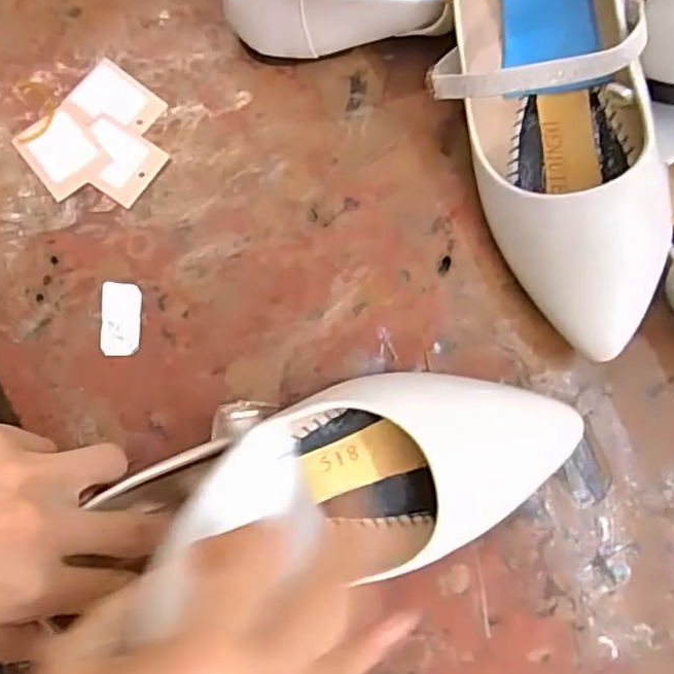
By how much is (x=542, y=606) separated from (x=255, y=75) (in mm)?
329

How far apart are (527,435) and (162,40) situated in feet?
0.993

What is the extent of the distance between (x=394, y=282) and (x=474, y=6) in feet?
0.502

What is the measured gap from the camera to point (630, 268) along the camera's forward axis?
327 mm

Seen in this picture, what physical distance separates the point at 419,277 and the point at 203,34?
0.192 metres

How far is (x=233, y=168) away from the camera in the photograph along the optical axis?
0.366 meters

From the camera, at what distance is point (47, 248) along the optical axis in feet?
1.129

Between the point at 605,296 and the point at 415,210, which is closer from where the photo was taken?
the point at 605,296

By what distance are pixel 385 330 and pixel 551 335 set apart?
0.302ft

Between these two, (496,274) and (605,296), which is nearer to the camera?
(605,296)

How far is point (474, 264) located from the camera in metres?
0.365

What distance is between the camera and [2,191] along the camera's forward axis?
1.145 feet

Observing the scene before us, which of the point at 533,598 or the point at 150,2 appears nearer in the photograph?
the point at 533,598

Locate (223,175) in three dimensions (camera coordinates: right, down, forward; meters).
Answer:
(-0.065, -0.093, 0.365)

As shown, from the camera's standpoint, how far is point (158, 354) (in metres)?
0.344

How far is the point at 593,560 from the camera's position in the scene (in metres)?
0.345

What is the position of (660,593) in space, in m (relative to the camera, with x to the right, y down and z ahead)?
(0.164, 0.130, 0.345)

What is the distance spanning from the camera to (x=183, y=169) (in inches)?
14.31

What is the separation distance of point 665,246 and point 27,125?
34.8 cm

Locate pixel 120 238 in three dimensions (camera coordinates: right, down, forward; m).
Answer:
(-0.120, -0.056, 0.351)

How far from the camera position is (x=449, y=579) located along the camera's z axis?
33.5cm
